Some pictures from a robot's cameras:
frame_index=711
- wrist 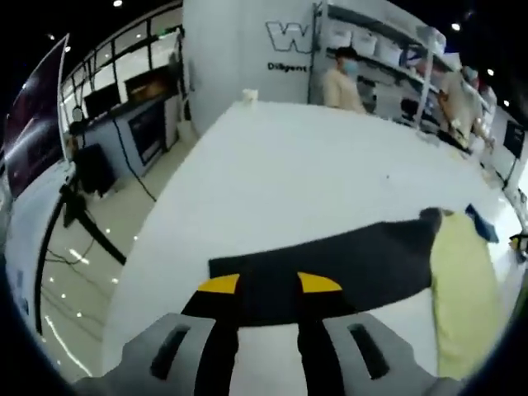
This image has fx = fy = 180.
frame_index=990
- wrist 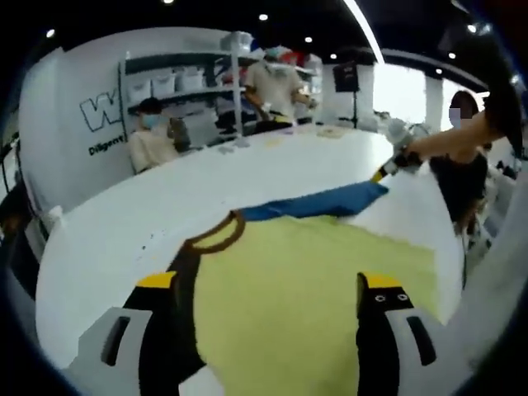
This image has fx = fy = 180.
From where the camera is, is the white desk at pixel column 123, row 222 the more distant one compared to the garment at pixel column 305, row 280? Yes
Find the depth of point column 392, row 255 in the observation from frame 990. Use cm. 25.2
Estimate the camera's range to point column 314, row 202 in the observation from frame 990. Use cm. 39.9
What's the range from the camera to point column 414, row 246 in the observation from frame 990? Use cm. 25.7
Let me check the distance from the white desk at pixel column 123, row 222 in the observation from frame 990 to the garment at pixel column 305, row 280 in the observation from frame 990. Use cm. 47.7
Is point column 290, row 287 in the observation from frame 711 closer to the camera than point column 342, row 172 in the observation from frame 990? Yes
